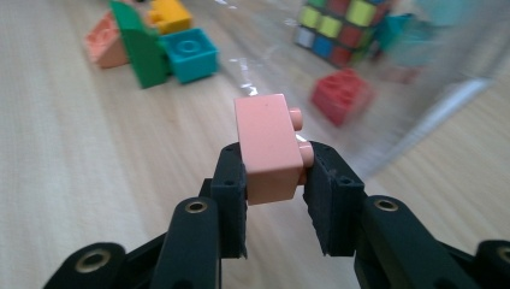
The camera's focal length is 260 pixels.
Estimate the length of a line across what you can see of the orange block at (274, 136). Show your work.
Real span ≈ 3.8 cm
Opposite edges: (269, 95), (283, 199)
Span in the image = √((283 - 269)² + (199 - 95)²) = 105 px
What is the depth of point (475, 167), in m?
0.18
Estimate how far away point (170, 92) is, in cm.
18.8
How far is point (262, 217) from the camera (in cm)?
14.5
